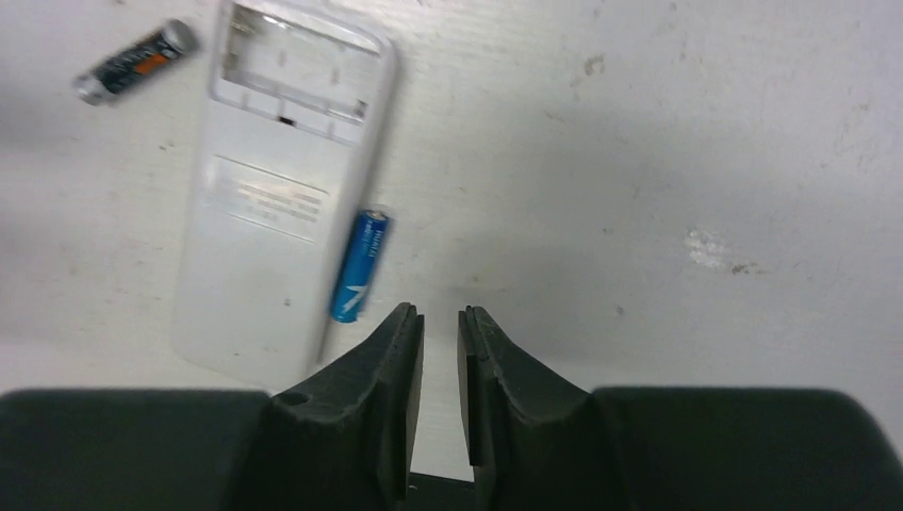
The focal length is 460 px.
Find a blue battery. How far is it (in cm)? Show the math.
Position in the image: (359, 264)
Endpoints: (341, 323), (376, 210)
Size in pixels = √((376 − 341)² + (323 − 210)²) = 118 px
True size ≈ 4.4 cm
Depth = focal length × true size ÷ size in pixels = 460 × 4.4 ÷ 118 = 17.2 cm
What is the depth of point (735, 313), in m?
0.171
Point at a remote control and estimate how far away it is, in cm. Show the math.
Position in the image: (279, 214)
Endpoints: (192, 181), (358, 208)
Size in pixels = √((358 − 192)² + (208 − 181)²) = 168 px
True size ≈ 5.4 cm
Depth = focal length × true size ÷ size in pixels = 460 × 5.4 ÷ 168 = 14.8 cm
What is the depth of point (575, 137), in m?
0.154
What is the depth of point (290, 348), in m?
0.167
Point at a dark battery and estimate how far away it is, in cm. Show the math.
Position in the image: (136, 61)
Endpoints: (81, 98), (191, 29)
Size in pixels = √((191 − 81)² + (98 − 29)²) = 130 px
True size ≈ 4.3 cm
Depth = focal length × true size ÷ size in pixels = 460 × 4.3 ÷ 130 = 15.2 cm
